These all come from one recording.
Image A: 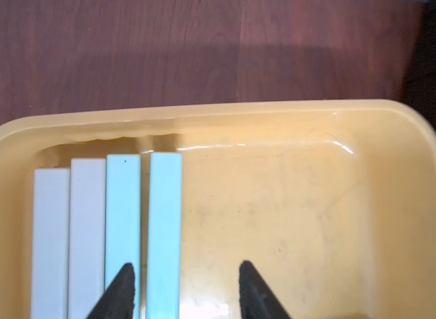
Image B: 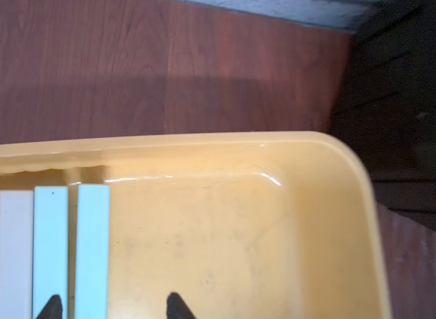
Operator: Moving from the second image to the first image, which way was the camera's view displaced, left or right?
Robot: Left
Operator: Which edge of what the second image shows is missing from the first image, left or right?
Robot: Right
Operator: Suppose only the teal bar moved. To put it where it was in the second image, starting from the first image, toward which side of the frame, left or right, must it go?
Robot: Left
